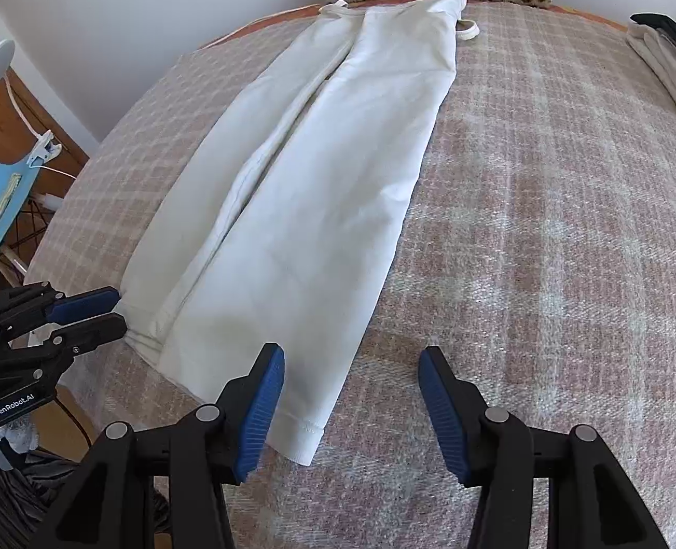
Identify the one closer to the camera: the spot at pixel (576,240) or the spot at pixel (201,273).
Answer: The spot at pixel (576,240)
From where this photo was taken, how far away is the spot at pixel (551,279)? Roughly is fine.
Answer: Approximately 12cm
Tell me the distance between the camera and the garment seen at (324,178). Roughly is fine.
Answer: Approximately 18cm
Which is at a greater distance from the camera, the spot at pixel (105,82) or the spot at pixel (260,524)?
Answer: The spot at pixel (105,82)
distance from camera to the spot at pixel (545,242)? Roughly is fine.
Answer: Approximately 13cm
